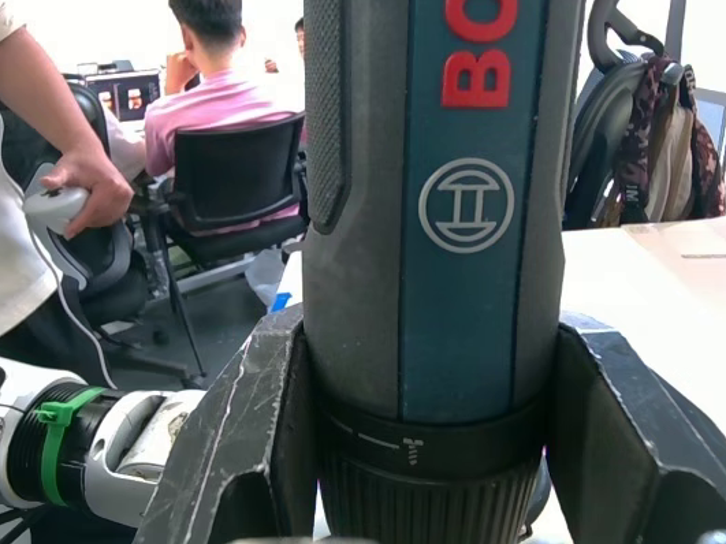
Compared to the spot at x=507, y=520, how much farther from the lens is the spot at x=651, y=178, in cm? 80.2 cm
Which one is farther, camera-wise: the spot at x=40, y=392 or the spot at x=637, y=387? the spot at x=40, y=392
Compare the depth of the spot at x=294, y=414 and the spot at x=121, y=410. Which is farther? the spot at x=121, y=410
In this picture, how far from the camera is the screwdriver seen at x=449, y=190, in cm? 6.2 cm
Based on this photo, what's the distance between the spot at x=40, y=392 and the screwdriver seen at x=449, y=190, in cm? 25.5 cm
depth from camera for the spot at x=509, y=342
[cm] 7.0 cm
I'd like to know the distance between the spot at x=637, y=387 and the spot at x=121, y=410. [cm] 23.6 cm
